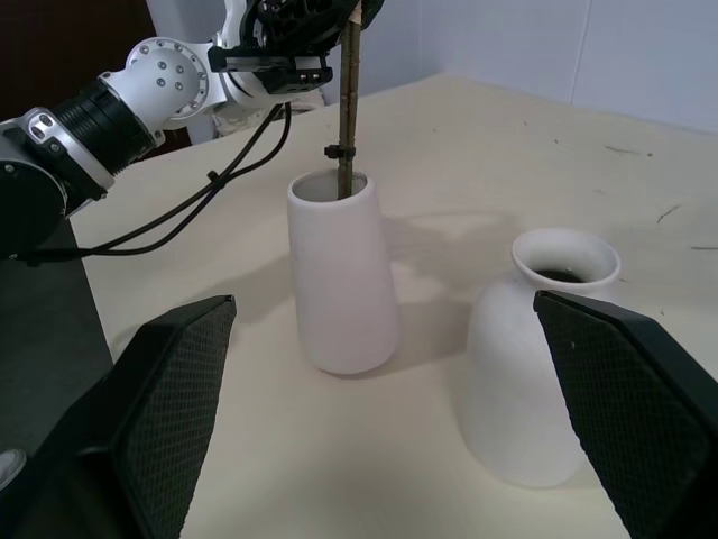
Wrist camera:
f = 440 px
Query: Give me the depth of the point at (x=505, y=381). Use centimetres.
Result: 21.2 cm
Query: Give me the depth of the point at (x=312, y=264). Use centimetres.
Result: 27.2 cm
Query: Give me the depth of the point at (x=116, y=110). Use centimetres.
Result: 27.6 cm
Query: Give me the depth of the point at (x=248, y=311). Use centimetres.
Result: 38.0 cm
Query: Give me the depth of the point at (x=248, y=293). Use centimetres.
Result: 40.0 cm
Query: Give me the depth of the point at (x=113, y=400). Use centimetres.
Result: 6.0 cm
